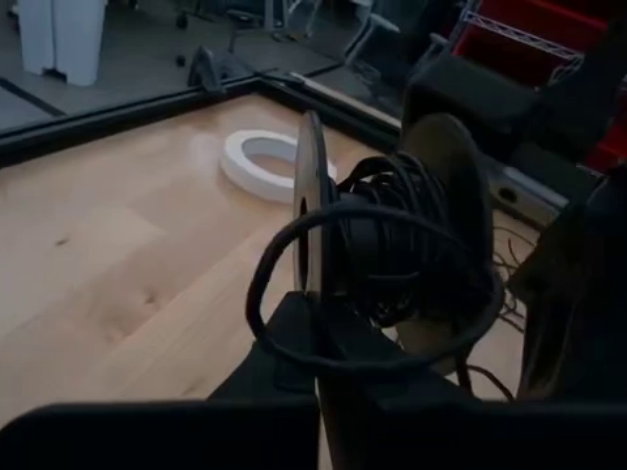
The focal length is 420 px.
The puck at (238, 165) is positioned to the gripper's left.
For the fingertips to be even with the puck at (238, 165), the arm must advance eleven inches.
